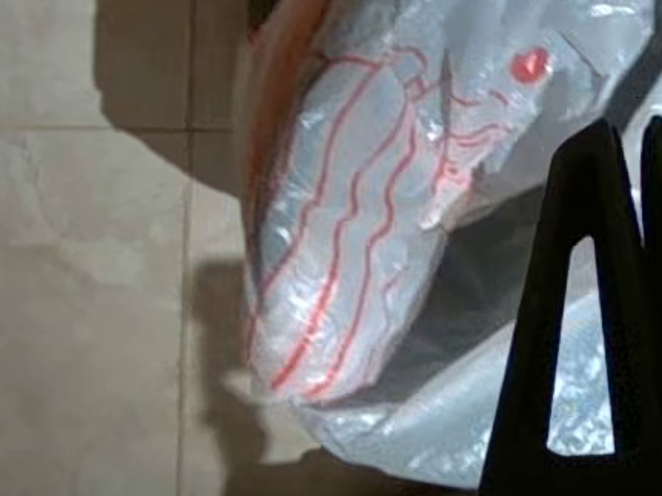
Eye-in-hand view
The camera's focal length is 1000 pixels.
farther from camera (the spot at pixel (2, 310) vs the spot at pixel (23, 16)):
spot at pixel (2, 310)
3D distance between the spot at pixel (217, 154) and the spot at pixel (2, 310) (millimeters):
162
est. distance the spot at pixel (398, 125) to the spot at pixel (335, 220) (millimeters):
37
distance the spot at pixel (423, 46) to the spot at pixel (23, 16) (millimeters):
326
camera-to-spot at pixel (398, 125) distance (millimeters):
321
